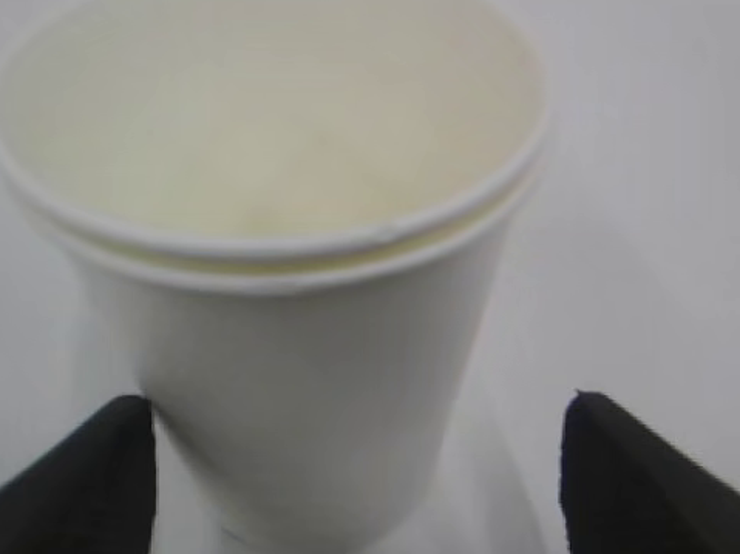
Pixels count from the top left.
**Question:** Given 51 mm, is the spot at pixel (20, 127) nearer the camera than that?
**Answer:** No.

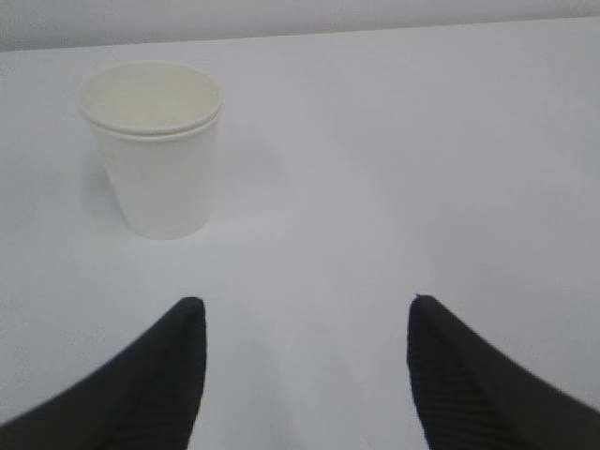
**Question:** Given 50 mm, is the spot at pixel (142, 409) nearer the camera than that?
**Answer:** No.

